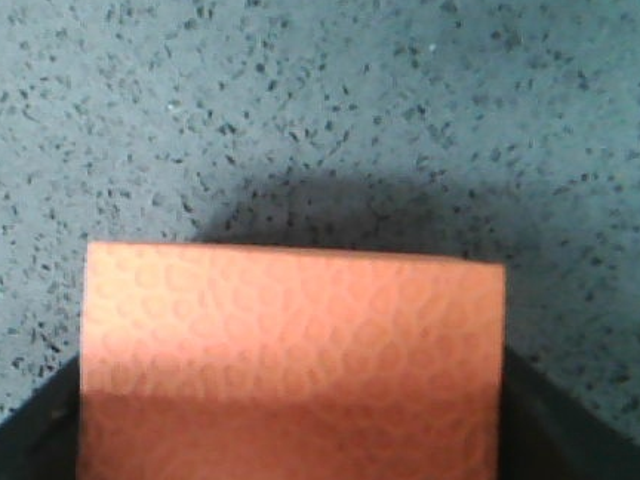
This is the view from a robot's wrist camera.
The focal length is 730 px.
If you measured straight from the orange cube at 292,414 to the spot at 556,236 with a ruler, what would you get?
Approx. 3.6 inches

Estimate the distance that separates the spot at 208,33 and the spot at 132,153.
Approx. 1.3 inches

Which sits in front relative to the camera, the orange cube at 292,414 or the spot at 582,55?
The orange cube at 292,414

